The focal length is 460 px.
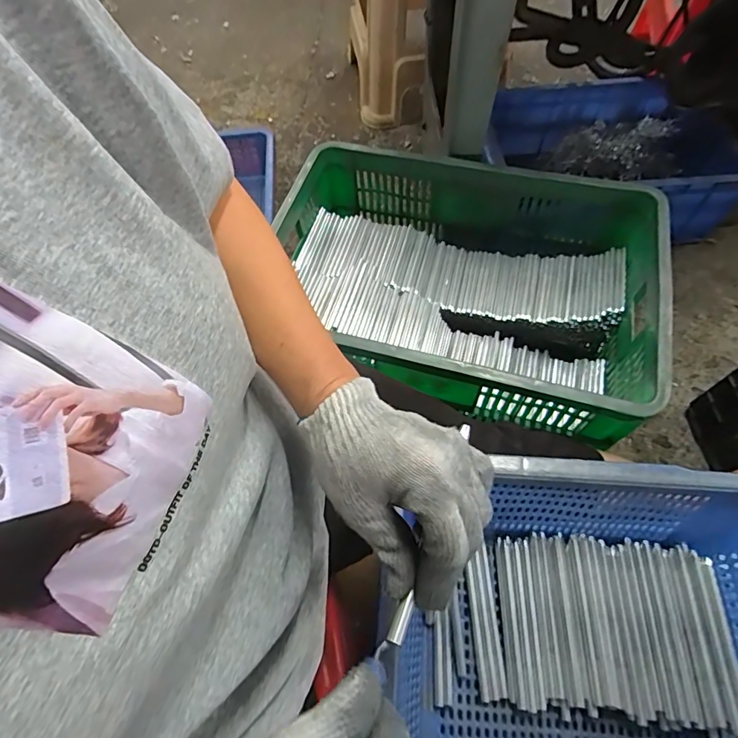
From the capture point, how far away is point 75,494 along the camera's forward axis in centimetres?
14.2

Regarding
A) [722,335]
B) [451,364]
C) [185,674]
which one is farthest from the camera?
[722,335]

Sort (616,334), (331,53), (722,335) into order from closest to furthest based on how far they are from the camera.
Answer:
1. (616,334)
2. (722,335)
3. (331,53)

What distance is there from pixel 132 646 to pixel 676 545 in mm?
496

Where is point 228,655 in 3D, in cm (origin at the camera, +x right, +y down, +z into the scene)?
(-7.7, 15.7, 25.3)

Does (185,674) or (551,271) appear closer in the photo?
(185,674)

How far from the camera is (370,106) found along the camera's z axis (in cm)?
132.2

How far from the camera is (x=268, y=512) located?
29.4cm

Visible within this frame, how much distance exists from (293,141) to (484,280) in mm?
799

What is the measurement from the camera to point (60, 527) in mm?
140

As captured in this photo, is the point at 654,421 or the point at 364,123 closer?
the point at 654,421

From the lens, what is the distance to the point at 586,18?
82.9cm

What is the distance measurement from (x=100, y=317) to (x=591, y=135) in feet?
4.058

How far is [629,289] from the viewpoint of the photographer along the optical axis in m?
0.777

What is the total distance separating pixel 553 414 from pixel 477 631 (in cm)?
37.1

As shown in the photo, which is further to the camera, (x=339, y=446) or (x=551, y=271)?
(x=551, y=271)

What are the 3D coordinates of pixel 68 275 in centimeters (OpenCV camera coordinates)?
(-10.4, -3.2, 15.9)

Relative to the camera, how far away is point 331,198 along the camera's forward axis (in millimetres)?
956

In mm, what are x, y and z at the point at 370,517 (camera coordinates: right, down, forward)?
(1, 84, 262)

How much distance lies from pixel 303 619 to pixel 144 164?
0.304m

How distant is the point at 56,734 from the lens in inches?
5.78

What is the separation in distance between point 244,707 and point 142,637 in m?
0.158

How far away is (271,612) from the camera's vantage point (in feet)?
0.895
